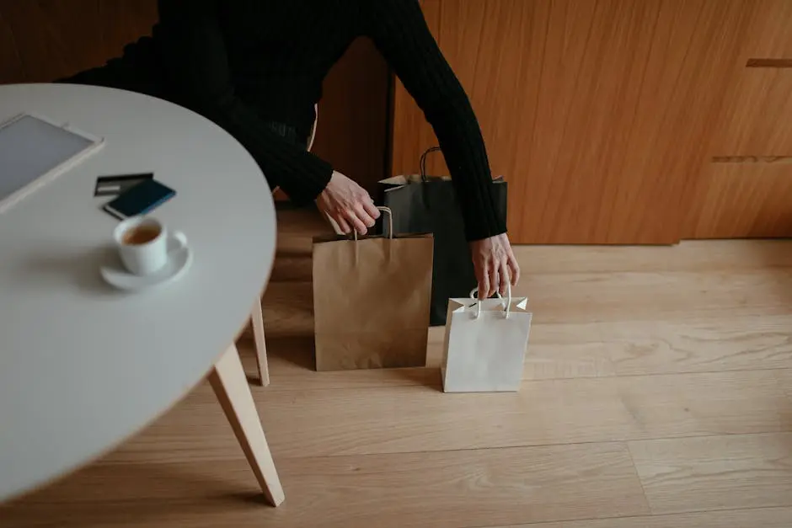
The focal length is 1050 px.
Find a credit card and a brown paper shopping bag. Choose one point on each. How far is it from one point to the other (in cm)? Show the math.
Credit card: pixel (119, 184), depth ≈ 157.8 cm
Brown paper shopping bag: pixel (371, 300), depth ≈ 203.0 cm
Difference across the image ≈ 41.6 cm
Depth difference = 203.0 − 157.8 = 45.2 cm
Straight-line distance = √(difference across the image² + depth difference²) = √(41.6² + 45.2²) = 61.4 cm
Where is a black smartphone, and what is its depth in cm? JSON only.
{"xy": [139, 200], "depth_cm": 154.7}
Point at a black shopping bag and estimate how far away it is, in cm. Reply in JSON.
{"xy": [445, 227], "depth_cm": 215.4}
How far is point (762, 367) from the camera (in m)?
2.225
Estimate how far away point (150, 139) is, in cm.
166.6
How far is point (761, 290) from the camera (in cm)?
243.0
